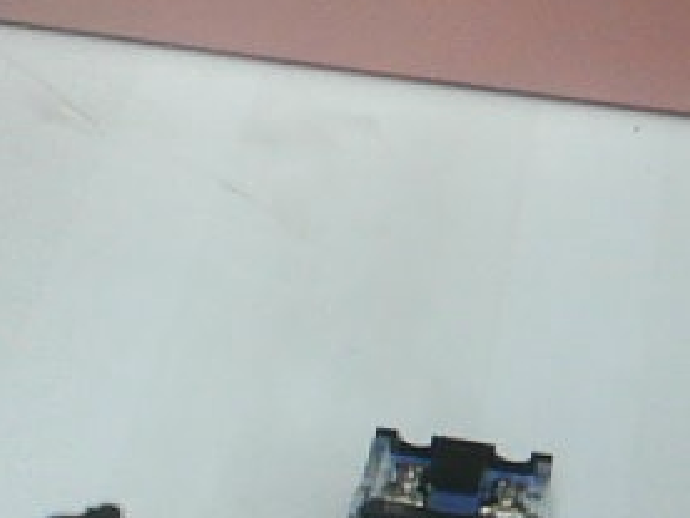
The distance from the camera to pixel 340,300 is 10 inches.
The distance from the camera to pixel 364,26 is 11 inches.
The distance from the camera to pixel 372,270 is 10 inches.
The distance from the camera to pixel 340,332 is 10 inches.
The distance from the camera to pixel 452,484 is 7 inches.
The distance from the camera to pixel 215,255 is 10 inches.
